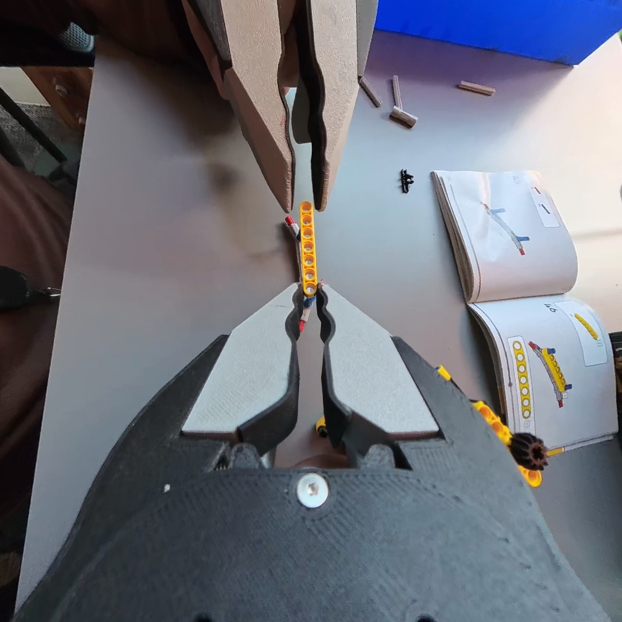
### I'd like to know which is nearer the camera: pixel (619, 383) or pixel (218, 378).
Pixel (218, 378)

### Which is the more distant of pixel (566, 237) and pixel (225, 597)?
Pixel (566, 237)

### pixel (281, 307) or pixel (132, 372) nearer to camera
Pixel (281, 307)

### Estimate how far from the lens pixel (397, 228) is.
21 centimetres

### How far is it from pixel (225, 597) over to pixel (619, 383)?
30 centimetres

